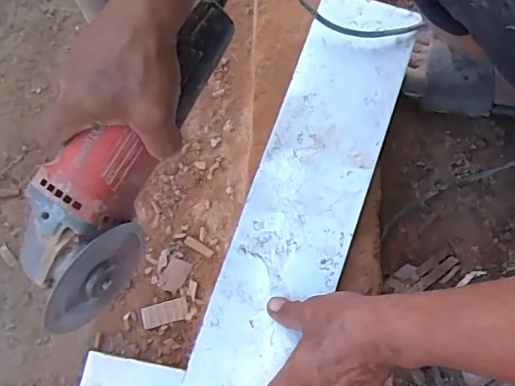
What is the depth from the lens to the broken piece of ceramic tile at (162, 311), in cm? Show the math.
Opposite edges: (141, 320), (188, 306)
Physical size parallel to the image plane ≈ 5.5 cm
Apparent size = √((188 - 141)² + (320 - 306)²) = 49 px
Focal length ≈ 480 px
Distance = focal length · physical size / apparent size = 480 · 5.5 / 49 = 53.9 cm
